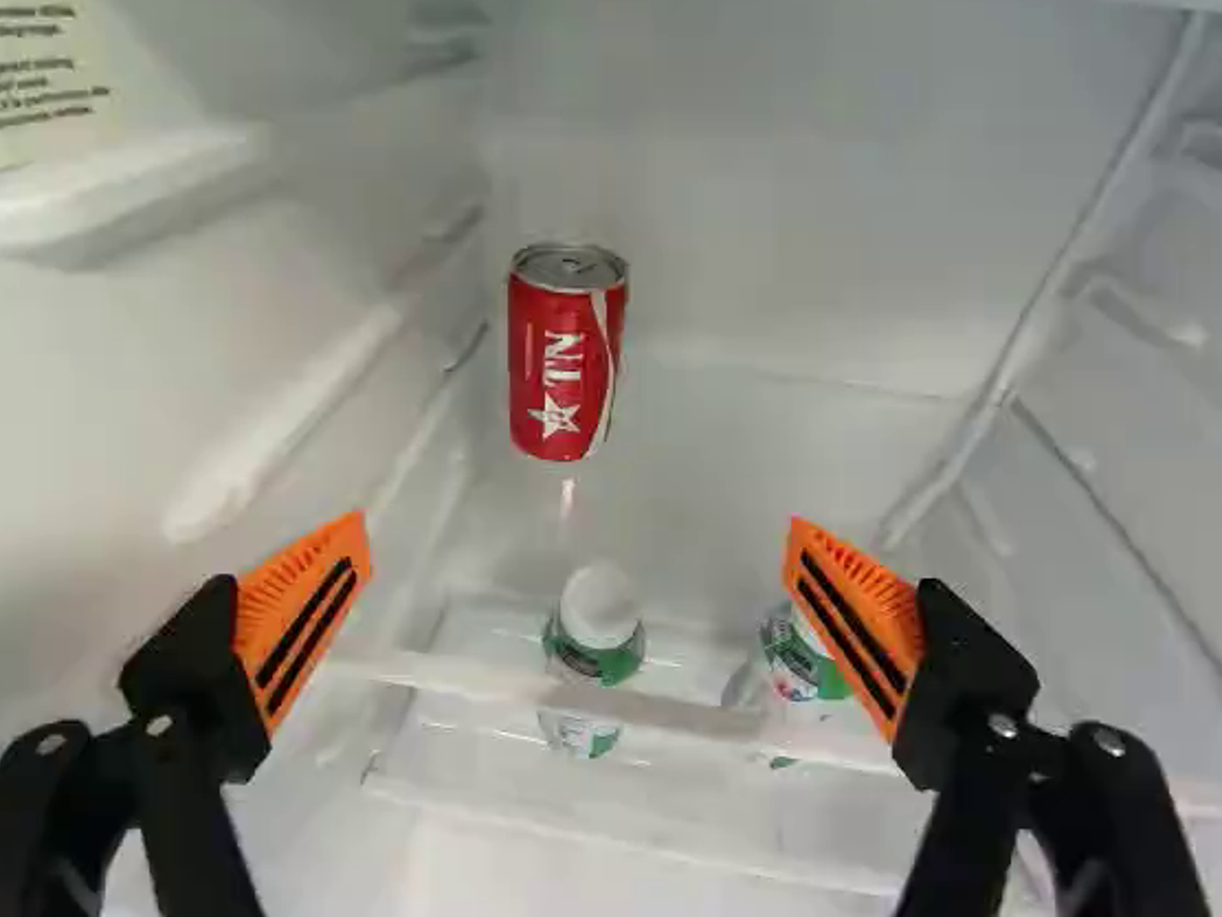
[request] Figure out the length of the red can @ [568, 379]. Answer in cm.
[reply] approx. 11.0 cm
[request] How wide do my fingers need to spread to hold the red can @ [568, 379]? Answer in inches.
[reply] approx. 2.1 in
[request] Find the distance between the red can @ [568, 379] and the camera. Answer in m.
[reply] approx. 0.249 m
